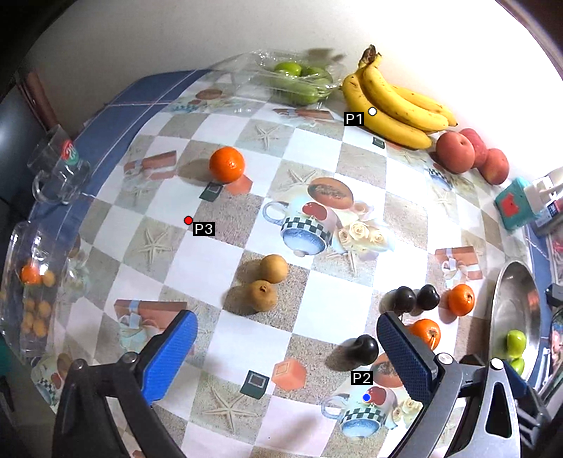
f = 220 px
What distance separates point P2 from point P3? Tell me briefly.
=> Taking depth into account, point P2 and point P3 are 10.1 in apart.
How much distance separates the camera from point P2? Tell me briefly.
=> The estimated depth of point P2 from the camera is 6.3 in.
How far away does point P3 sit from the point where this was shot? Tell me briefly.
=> In this image, the depth of point P3 is roughly 8.4 in.
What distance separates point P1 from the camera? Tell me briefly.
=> Along the camera's viewing axis, point P1 is 10.1 in out.
